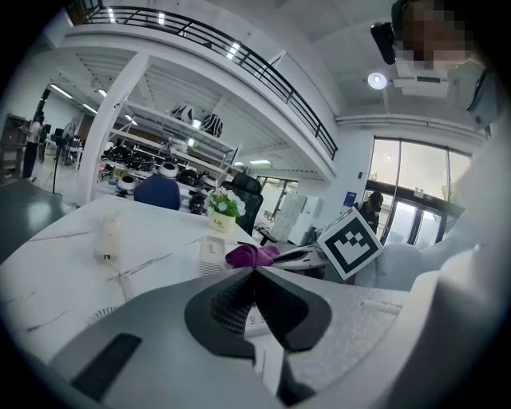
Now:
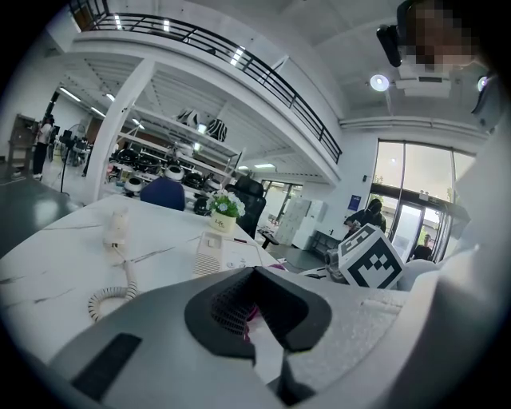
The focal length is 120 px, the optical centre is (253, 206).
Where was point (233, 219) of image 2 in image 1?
[232, 218]
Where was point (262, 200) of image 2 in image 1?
[258, 196]
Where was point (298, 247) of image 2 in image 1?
[294, 243]
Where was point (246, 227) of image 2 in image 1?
[244, 225]
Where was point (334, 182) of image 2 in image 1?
[329, 178]
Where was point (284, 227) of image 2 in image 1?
[280, 223]
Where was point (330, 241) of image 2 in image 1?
hidden
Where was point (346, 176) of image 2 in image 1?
[341, 172]
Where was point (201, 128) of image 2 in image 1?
[196, 123]
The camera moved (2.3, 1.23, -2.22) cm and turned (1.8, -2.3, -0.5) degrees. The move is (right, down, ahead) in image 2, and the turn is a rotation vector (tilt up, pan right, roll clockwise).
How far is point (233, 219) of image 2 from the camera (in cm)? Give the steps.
Same point in image 1: (232, 218)
Lens distortion: small
Corrected for the turn = (232, 218) rotated by (-1.8, 2.3, 0.5) degrees = (237, 222)
Parallax in x = 237 − 233 = 4 px, too small to triangulate
Depth ≈ 56.8 cm
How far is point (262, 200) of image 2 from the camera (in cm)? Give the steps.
Same point in image 1: (258, 196)
Lens distortion: small
Corrected for the turn = (258, 196) rotated by (-1.8, 2.3, 0.5) degrees = (263, 200)
Parallax in x = 263 − 262 = 1 px, too small to triangulate
Depth ≈ 140.4 cm
